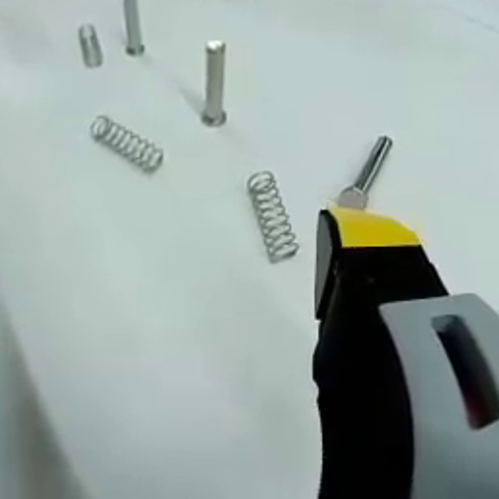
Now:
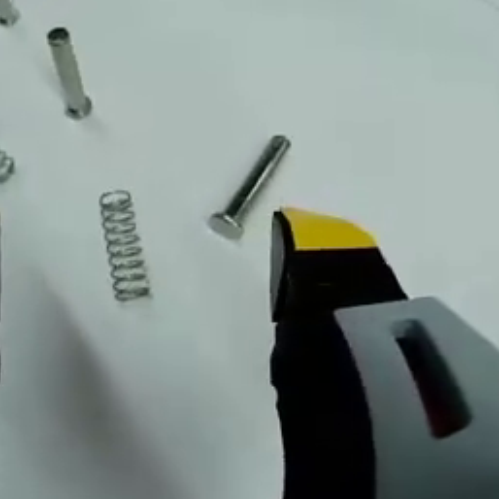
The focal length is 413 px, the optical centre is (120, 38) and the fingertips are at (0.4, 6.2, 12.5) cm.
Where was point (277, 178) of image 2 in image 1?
[384, 167]
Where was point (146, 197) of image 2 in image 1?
[283, 182]
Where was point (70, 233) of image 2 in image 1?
[220, 211]
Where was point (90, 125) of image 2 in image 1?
[225, 131]
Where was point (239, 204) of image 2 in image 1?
[363, 182]
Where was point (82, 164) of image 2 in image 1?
[222, 159]
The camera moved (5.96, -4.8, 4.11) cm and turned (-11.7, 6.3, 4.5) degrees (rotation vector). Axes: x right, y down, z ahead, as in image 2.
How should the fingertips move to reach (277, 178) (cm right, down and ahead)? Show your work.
Same point in image 1: (384, 167)
Lens distortion: too large to triangulate
Depth by eye ~ 19.0 cm
Right of the camera ~ 7.9 cm
Down from the camera ~ 7.1 cm
From the fingertips = (right, down, depth) - fingertips = (7.9, 7.1, 19.0) - (0.4, 6.2, 12.5) = (7.5, 0.9, 6.5) cm
Between the fingers? no
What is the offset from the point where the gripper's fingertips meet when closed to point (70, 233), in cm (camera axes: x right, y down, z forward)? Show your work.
Same point in image 1: (220, 211)
Lens distortion: large, but it mostly cancels out here
Corrected for the turn = (220, 211) rotated by (11.7, -6.3, -4.5) degrees = (178, 110)
Disparity in y = 110 - 233 = -123 px
Pixels from centre = 110 - 38 = 72 px
Depth = (focal length * move down - pixels from centre * move ahead) / disparity = (413 * (-4.8) - 72 * 4.11) / (-123) = (-1982.4 - 295.92) / (-123) = -2278.32 / (-123) = 18.5 cm
Right of the camera ~ -2.4 cm
Down from the camera ~ 9.6 cm
From the fingertips = (right, down, depth) - fingertips = (-2.4, 9.6, 18.5) - (0.4, 6.2, 12.5) = (-2.8, 3.4, 6.0) cm
Between the fingers? no
